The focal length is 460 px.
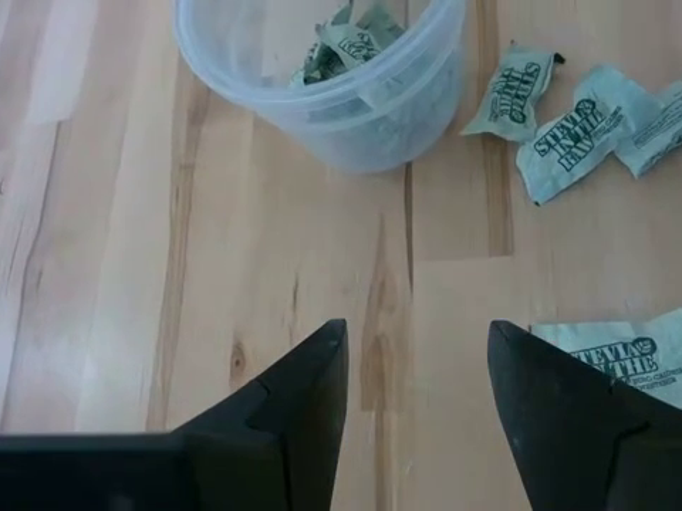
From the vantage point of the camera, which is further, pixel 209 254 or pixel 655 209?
pixel 209 254

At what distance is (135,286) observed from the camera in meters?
0.252

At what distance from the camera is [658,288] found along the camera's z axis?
16.5 cm

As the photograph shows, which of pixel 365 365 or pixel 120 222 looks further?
pixel 120 222

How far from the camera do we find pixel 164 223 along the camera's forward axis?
0.257m

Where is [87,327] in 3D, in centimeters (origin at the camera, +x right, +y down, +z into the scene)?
(-13.5, 3.9, 25.6)

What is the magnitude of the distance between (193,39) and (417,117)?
0.084 meters

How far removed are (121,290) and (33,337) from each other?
0.201ft

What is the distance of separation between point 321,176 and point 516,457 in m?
0.169

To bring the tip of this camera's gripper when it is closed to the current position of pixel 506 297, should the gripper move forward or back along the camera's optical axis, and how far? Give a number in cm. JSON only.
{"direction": "forward", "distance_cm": 7.6}

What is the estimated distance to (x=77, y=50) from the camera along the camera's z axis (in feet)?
1.066

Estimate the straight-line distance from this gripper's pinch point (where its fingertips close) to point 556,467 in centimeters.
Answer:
4.2

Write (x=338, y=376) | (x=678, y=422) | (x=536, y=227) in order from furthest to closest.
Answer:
(x=536, y=227) → (x=338, y=376) → (x=678, y=422)

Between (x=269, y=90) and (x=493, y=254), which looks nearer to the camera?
(x=269, y=90)

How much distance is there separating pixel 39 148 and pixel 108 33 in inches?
3.49

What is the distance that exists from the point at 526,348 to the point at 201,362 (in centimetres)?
17.6

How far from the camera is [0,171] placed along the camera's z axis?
0.317 meters

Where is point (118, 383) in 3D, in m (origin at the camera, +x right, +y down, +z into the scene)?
(-0.111, 0.065, 0.239)

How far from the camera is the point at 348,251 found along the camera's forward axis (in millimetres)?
214

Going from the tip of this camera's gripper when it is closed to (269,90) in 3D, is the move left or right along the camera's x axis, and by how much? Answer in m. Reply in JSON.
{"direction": "left", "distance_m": 0.041}

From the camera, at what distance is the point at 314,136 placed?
0.169m

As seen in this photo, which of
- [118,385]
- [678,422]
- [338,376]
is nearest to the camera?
[678,422]

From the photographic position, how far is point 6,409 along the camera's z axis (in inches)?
10.21

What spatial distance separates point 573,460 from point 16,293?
31.0cm

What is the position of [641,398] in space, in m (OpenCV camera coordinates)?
(0.045, 0.021, 0.064)

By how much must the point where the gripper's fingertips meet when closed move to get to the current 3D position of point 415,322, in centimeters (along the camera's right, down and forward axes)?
(1.3, 0.8, 8.6)

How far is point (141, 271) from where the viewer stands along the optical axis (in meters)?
0.253
